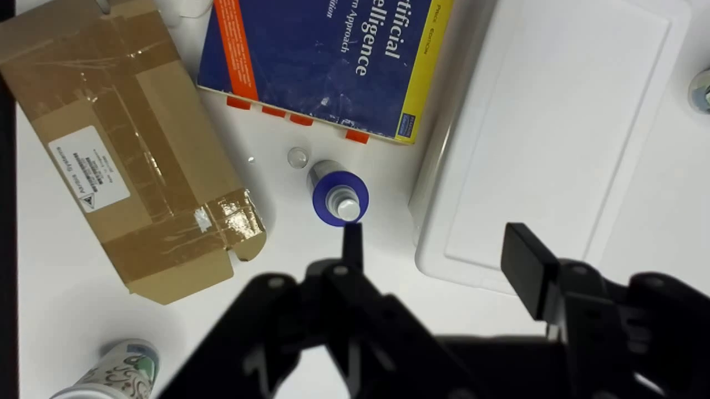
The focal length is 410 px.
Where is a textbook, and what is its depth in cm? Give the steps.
Position in the image: (326, 50)
Endpoints: (202, 54), (433, 72)
Size in the image = sqrt((433 - 202)**2 + (72 - 54)**2) = 232 px
Real size ~ 23.9 cm
Distance = focal length * real size / size in the image = 410 * 23.9 / 232 = 42.2 cm
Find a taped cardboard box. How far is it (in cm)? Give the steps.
Position in the image: (127, 154)
Endpoints: (61, 177), (203, 106)
Size in the image = sqrt((203 - 61)**2 + (177 - 106)**2) = 159 px
Real size ~ 15.4 cm
Distance = focal length * real size / size in the image = 410 * 15.4 / 159 = 39.7 cm
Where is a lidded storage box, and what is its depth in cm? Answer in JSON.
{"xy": [559, 127], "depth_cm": 41.2}
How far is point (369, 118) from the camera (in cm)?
44.5
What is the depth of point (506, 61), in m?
0.391
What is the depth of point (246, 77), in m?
0.408
